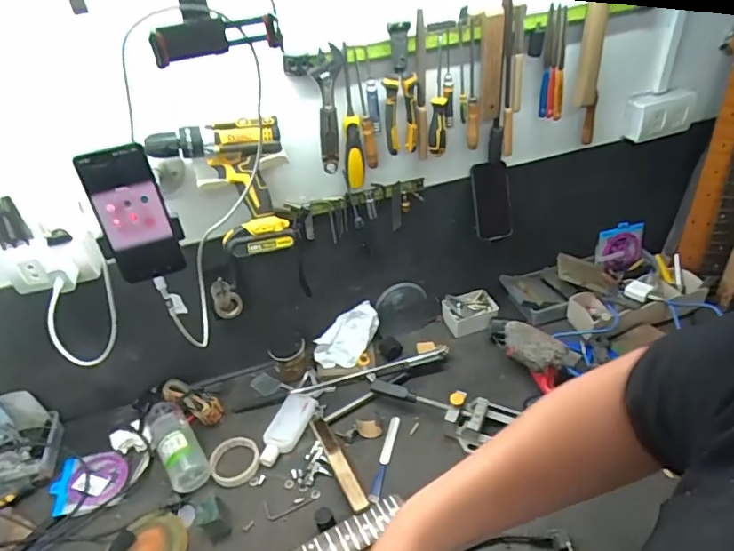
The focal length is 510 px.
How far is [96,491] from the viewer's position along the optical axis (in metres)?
0.885

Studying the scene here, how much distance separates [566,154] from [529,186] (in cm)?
9.0

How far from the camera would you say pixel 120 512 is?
0.847m

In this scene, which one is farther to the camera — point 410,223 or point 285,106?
point 410,223

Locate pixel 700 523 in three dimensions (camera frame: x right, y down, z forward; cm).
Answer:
(16.8, 12.5, 25.5)

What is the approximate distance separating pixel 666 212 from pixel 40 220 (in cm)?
120.0

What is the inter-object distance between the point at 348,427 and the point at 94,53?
0.699m

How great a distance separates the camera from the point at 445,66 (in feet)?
2.630

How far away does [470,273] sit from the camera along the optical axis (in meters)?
1.090

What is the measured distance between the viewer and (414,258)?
3.385ft

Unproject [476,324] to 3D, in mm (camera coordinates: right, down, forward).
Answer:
(234, 105, 1078)

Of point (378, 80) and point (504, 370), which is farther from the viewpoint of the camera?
point (504, 370)

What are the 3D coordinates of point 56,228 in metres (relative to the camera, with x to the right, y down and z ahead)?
(-0.484, -0.073, 0.789)

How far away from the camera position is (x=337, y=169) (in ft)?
2.776

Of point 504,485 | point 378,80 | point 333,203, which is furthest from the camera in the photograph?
point 333,203

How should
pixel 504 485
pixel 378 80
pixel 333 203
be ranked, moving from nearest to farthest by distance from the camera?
pixel 504 485
pixel 378 80
pixel 333 203

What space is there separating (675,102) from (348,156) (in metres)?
0.618

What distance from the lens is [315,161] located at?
0.845m

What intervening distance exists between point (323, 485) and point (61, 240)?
57.1 cm

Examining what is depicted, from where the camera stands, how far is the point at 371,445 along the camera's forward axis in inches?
35.47

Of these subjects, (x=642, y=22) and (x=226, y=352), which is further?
(x=226, y=352)

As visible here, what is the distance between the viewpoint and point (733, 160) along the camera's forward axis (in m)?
0.943

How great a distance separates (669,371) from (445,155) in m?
0.606
